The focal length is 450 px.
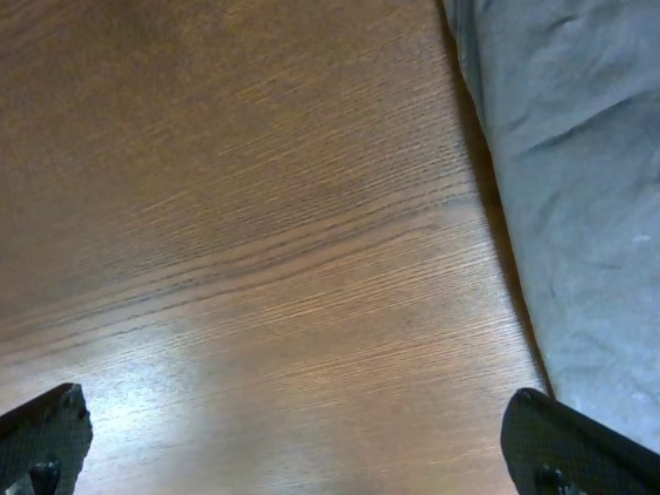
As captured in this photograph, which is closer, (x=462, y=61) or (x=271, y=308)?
(x=462, y=61)

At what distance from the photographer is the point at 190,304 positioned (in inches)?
10.96

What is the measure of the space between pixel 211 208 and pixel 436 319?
0.148 meters

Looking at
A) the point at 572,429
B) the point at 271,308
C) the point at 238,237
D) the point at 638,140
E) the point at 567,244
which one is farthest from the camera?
the point at 271,308

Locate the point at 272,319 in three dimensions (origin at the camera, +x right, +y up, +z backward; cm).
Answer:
(-3.6, -4.5, -28.0)

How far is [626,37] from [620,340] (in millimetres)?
150

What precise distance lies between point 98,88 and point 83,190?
0.061m

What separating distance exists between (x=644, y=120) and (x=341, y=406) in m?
0.233

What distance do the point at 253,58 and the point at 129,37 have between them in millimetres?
62

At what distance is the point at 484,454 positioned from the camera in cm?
31.9

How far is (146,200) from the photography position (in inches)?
9.78

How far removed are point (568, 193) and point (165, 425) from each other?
1.010 ft

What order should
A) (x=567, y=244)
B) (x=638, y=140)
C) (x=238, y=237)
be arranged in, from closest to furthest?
(x=638, y=140)
(x=567, y=244)
(x=238, y=237)

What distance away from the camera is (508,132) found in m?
0.197

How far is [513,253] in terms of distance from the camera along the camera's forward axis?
249 mm

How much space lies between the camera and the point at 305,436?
32.4 centimetres

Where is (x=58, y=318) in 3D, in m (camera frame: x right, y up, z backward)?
(-0.187, -0.049, -0.292)

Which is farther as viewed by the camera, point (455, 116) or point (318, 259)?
point (318, 259)

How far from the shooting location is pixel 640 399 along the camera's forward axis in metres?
0.267

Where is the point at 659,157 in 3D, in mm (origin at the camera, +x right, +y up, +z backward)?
(135, 37, -192)

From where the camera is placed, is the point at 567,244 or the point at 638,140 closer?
the point at 638,140

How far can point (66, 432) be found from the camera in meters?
0.083

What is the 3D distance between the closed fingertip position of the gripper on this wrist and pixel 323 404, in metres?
0.227

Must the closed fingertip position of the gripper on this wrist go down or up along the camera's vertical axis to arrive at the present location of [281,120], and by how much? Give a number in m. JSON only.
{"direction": "up", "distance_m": 0.099}

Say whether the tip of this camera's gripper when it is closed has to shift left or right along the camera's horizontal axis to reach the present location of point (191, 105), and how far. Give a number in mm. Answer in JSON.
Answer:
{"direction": "left", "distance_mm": 63}

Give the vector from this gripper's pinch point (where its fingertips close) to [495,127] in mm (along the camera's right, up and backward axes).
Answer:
(79, 86, -103)

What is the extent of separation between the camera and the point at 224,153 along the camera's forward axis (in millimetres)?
234
